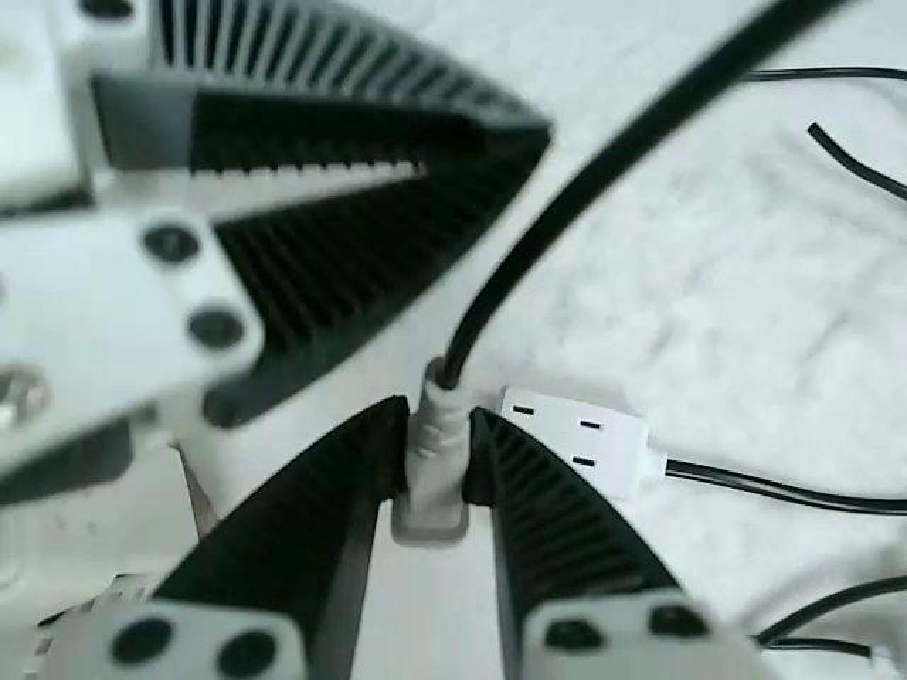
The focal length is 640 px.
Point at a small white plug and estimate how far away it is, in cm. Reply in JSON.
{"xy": [430, 513], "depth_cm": 12.8}
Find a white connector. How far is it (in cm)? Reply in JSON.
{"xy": [600, 439], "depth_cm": 22.1}
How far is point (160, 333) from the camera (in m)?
0.061
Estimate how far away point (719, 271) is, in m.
0.237
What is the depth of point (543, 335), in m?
0.235
